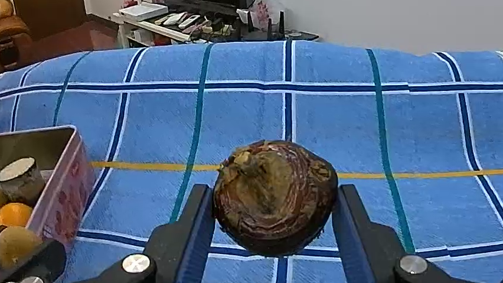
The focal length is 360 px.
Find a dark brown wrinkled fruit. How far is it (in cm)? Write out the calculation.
Location: (276, 205)
Edge pixels: (221, 166), (323, 227)
Span in the image = √((323 - 221)² + (227 - 166)²) = 119 px
Real span ≈ 3.7 cm
Depth = focal length · real span / span in the image = 360 · 3.7 / 119 = 11.2 cm
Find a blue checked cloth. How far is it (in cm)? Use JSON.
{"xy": [444, 167], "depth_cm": 27.1}
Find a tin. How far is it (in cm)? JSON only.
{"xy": [72, 161], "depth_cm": 24.4}
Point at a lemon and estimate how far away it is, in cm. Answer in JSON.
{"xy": [16, 245], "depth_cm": 12.5}
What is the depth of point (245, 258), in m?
0.21
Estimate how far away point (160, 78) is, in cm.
34.0
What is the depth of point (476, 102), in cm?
28.7
